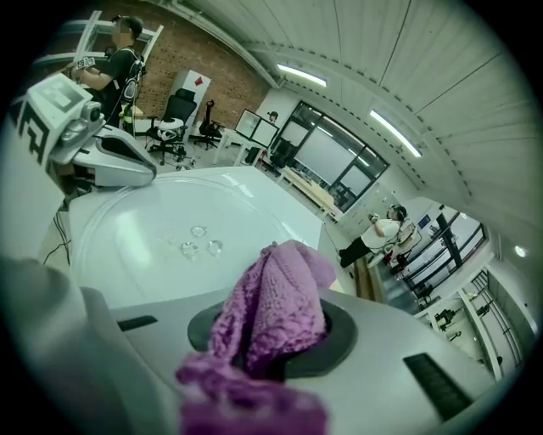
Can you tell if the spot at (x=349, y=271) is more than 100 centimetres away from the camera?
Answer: yes
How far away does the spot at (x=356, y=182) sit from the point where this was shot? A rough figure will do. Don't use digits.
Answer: three hundred sixty-seven centimetres
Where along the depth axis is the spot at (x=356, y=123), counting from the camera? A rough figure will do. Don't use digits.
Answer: two hundred eighty-five centimetres
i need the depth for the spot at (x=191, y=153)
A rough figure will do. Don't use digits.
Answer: two hundred twenty-five centimetres
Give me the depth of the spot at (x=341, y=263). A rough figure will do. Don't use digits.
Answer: two hundred thirty-seven centimetres
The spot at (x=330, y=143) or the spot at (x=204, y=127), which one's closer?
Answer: the spot at (x=204, y=127)
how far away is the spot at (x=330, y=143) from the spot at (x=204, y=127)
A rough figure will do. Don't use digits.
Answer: three hundred sixty-six centimetres
